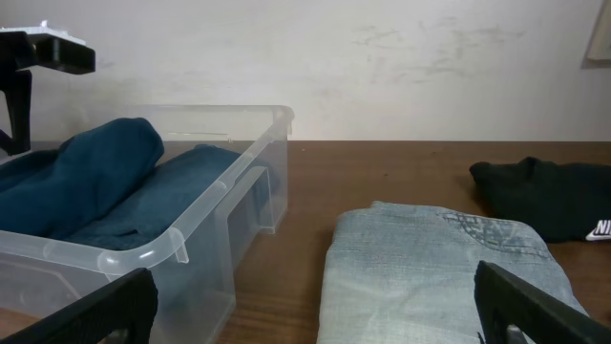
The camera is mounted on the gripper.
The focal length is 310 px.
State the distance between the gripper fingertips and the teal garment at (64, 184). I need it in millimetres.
Approx. 363 millimetres
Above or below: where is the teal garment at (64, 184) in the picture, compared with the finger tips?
Above
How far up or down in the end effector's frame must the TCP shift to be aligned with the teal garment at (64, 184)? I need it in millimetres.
85 millimetres down
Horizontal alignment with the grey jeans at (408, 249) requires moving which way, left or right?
Right
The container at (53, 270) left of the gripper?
Yes
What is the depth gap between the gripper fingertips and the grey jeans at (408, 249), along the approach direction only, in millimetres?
Approx. 149 millimetres
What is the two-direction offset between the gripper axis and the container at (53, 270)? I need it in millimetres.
161 millimetres left; 70 millimetres down
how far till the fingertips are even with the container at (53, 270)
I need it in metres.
Approx. 0.080 metres
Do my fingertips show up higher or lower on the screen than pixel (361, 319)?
Higher
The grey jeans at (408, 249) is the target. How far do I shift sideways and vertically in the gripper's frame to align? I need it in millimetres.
92 millimetres right; 106 millimetres down
